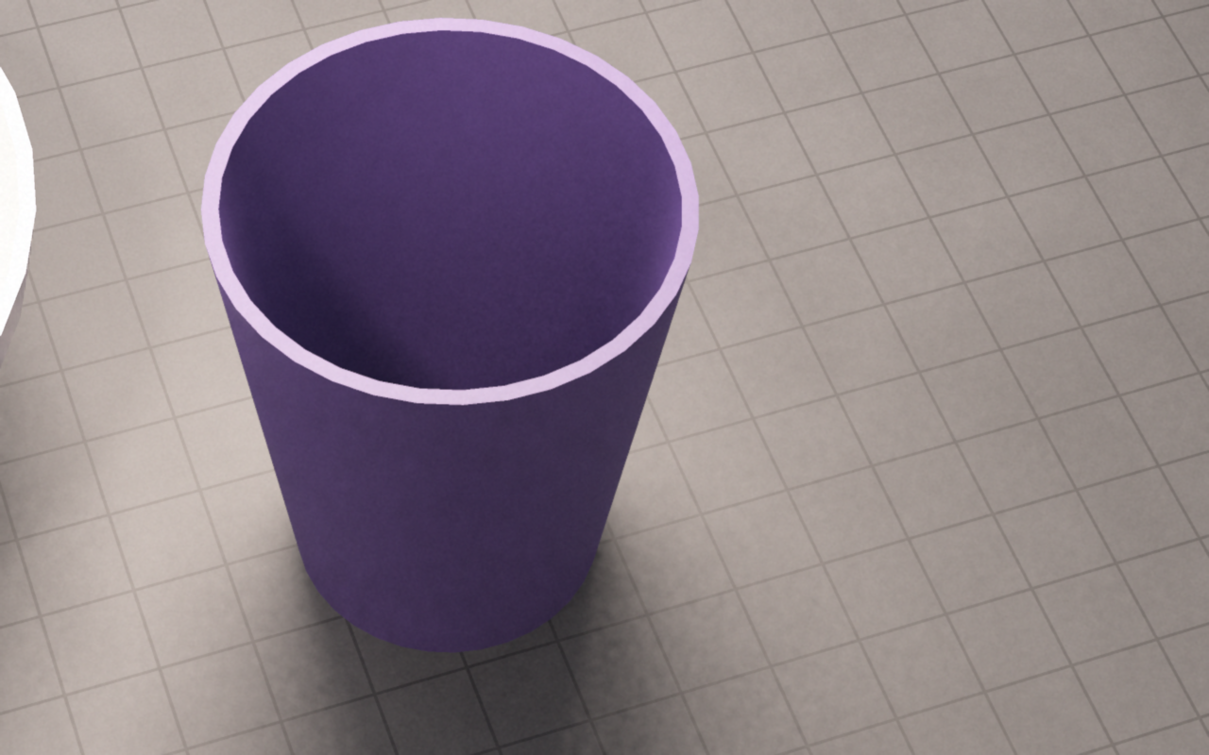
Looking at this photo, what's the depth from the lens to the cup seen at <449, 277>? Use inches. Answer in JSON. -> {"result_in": 25.0}
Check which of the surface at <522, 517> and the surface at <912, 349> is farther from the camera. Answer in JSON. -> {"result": "surface at <912, 349>"}
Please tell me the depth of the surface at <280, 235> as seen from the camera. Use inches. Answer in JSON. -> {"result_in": 23.5}
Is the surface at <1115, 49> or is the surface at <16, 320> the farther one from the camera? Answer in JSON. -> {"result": "surface at <1115, 49>"}
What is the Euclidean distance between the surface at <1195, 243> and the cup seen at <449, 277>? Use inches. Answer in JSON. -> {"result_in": 6.9}
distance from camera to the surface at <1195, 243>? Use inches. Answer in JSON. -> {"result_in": 27.5}
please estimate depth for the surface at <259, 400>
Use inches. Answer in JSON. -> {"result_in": 22.7}
